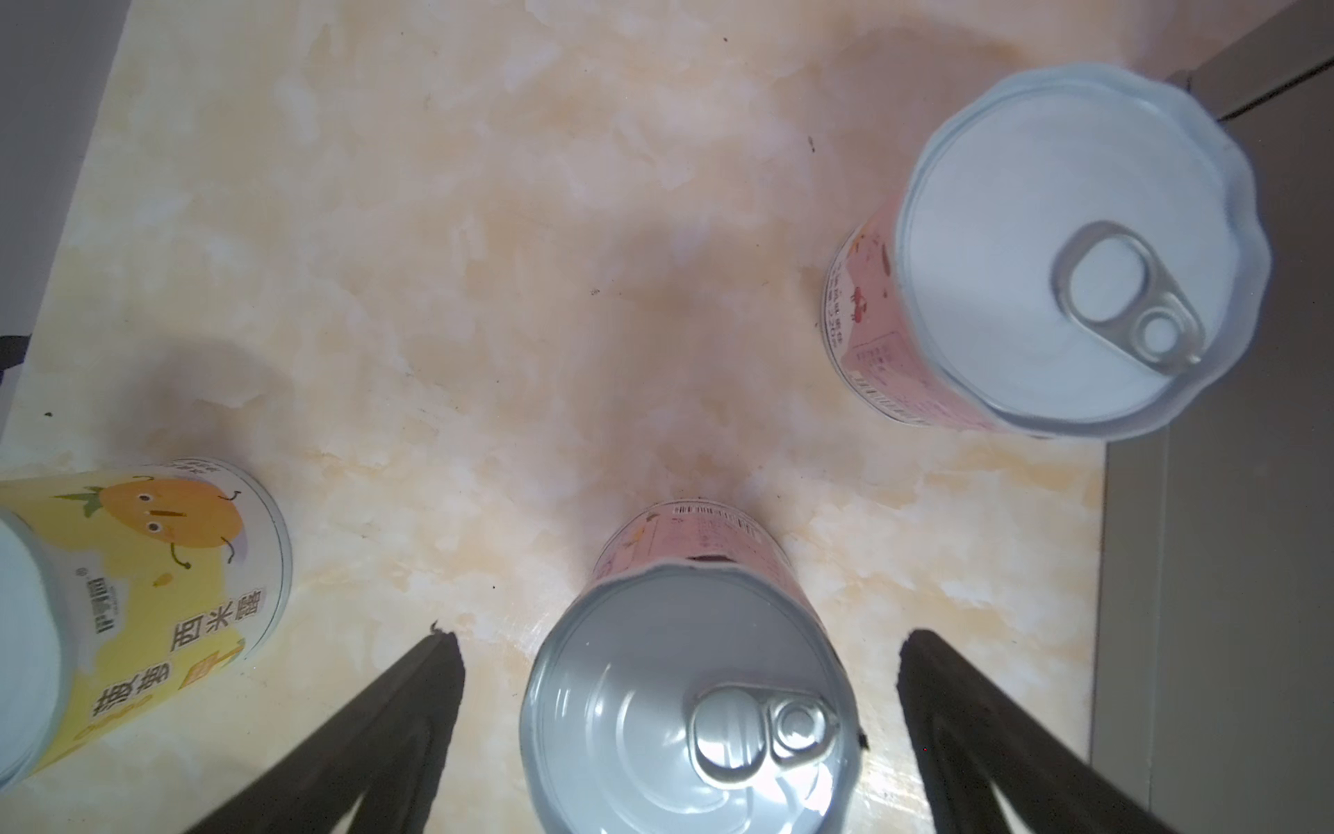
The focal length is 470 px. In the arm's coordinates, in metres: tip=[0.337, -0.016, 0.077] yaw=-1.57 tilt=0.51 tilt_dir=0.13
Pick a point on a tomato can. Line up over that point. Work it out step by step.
Tomato can: pixel (688, 722)
Spot straight below the gripper: (673, 644)
Offset right in the picture ≈ 0.004 m
Offset up in the picture ≈ -0.016 m
Picture right, in the arm's axes = (cos(yaw), sin(yaw)) = (cos(-1.57), sin(-1.57)) = (0.001, -1.000)
Picture up, in the arm's axes = (-sin(yaw), cos(yaw)) = (1.000, 0.001)
Move = offset right × picture right + offset up × picture up = 0.004 × (0.001, -1.000) + (-0.016) × (1.000, 0.001) = (-0.016, -0.004) m
Target = tip + move = (0.337, -0.016) + (-0.016, -0.004) = (0.321, -0.020) m
Length of the move = √((-0.016)² + (-0.004)²) = 0.016 m
Already lined up (within 0.02 m)? 0.016 < 0.02, so yes
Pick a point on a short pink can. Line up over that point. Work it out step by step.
Short pink can: pixel (1044, 293)
Spot straight below the gripper: (673, 644)
Offset right in the picture ≈ 0.080 m
Offset up in the picture ≈ 0.072 m
Picture right, in the arm's axes = (cos(yaw), sin(yaw)) = (cos(-1.57), sin(-1.57)) = (0.001, -1.000)
Picture up, in the arm's axes = (-sin(yaw), cos(yaw)) = (1.000, 0.001)
Move = offset right × picture right + offset up × picture up = 0.080 × (0.001, -1.000) + 0.072 × (1.000, 0.001) = (0.072, -0.080) m
Target = tip + move = (0.337, -0.016) + (0.072, -0.080) = (0.409, -0.096) m
Length of the move = √(0.072² + (-0.080)²) = 0.108 m
Already lined up (within 0.02 m)? 0.108 ≥ 0.02, so no
